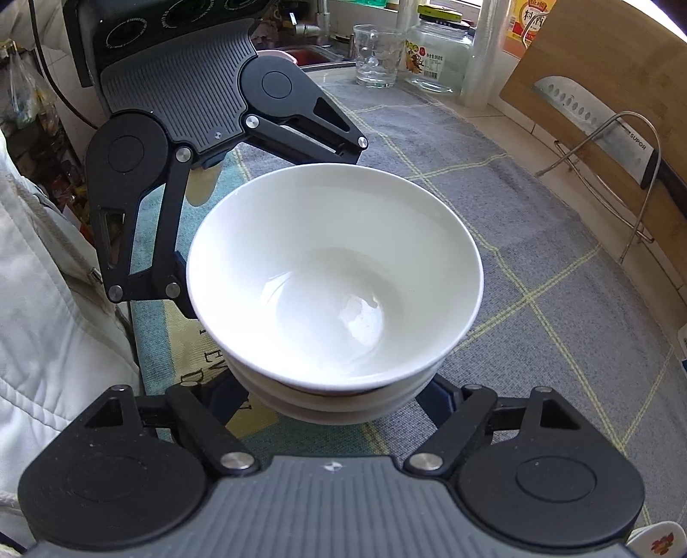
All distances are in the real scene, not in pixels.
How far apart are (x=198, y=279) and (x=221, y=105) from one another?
0.080 m

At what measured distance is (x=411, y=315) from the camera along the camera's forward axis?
11.5 centimetres

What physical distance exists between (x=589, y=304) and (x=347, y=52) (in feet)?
2.170

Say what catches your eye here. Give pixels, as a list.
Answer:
- wooden cutting board (601, 65)
- clear jar (438, 56)
- wire rack (631, 180)
- glass (378, 56)
- cleaver (621, 146)

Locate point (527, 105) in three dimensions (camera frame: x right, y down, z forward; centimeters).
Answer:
(23.5, -22.5, 28.9)

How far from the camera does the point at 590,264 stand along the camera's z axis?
0.745 feet

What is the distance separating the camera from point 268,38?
801mm

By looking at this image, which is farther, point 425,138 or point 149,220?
point 425,138

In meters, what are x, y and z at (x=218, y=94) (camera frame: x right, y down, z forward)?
(-0.048, -0.082, 0.110)

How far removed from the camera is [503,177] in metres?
0.285

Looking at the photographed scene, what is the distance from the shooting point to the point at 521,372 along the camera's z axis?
6.55 inches

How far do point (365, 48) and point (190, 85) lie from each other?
0.391 meters

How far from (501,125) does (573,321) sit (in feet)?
1.090

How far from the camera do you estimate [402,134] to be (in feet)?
1.051

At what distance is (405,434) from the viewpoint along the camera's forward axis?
0.533ft

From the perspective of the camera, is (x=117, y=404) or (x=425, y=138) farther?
(x=425, y=138)

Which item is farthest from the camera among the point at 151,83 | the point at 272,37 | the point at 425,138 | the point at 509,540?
the point at 272,37

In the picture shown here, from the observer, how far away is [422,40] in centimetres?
36.0
